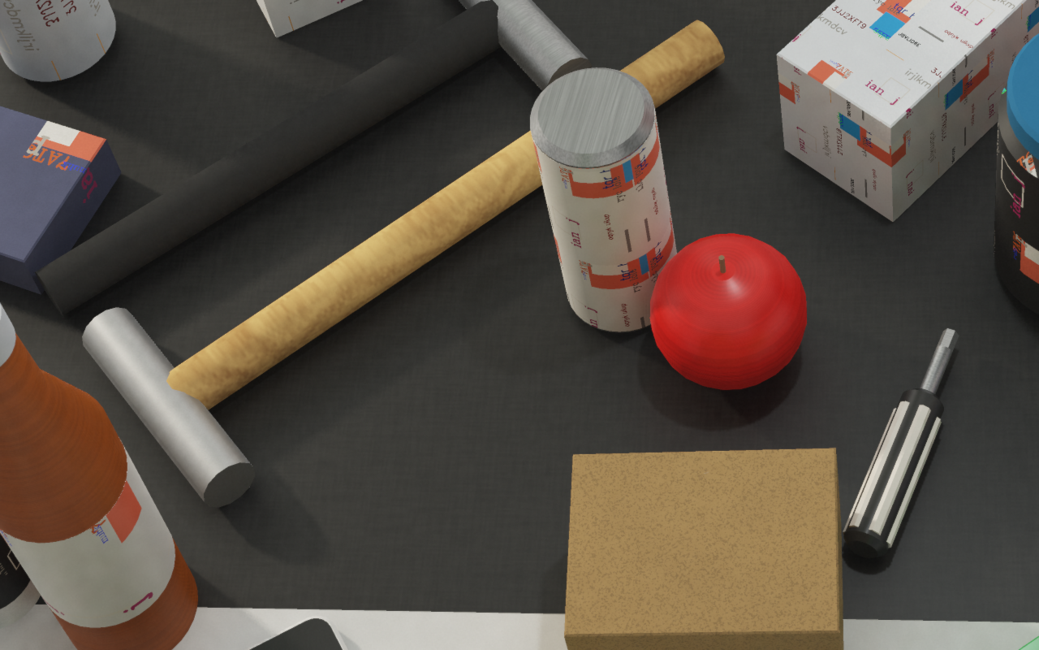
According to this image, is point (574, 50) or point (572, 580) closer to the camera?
point (572, 580)

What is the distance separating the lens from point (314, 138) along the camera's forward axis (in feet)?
3.933

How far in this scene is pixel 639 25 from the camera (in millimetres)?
1236

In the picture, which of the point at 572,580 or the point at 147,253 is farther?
the point at 147,253

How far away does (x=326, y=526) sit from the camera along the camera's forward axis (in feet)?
3.617

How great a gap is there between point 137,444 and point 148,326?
0.066 metres

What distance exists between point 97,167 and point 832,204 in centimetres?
35.6

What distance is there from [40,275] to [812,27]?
1.245 feet

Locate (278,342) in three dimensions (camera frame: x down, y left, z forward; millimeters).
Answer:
(8, 111, 1137)

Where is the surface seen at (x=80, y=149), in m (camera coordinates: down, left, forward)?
(-0.086, 0.214, 1.206)

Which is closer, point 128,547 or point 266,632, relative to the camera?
point 128,547

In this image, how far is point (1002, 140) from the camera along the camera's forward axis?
104.1cm

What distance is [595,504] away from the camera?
1013 mm

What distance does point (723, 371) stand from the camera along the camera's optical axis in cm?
107.4

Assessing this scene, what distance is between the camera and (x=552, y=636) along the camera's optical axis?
105.7 centimetres

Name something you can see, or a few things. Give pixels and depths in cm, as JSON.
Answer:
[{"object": "screwdriver", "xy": [898, 461], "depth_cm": 105.7}, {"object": "hammer", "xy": [334, 294], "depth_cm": 114.3}]

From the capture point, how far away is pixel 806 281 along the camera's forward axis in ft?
3.735

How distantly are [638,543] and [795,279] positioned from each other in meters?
0.154
